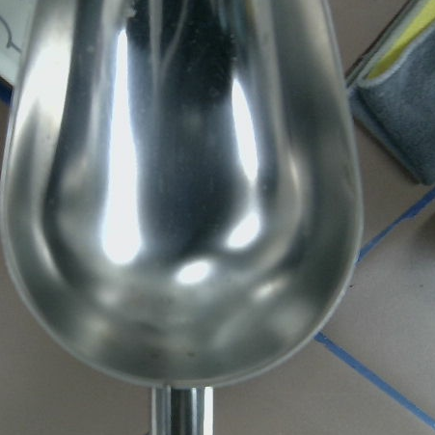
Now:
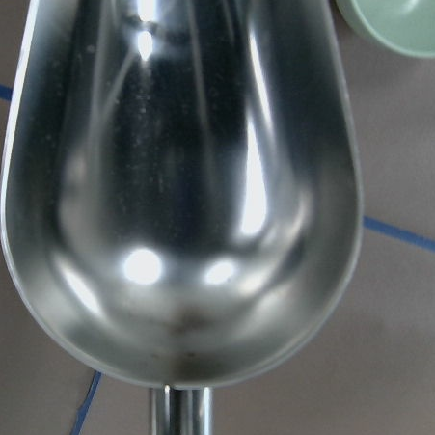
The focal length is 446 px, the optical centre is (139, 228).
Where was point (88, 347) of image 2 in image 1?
moved
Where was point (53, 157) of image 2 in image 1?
moved
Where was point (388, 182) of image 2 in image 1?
[412, 376]
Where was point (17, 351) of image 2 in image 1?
[83, 416]
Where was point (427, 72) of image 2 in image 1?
out of view
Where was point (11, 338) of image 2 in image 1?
[83, 406]
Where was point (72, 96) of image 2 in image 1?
moved
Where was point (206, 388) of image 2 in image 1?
on the gripper
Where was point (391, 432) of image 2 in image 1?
out of view
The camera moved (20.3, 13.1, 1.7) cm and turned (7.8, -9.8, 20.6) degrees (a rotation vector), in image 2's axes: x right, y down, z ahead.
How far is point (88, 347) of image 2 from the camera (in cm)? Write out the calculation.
Same point in image 1: it moved, so can't triangulate
Depth by eye ~ 12.6 cm
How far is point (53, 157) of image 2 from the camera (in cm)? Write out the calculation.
Same point in image 1: it moved, so can't triangulate
Depth by eye ~ 14.7 cm
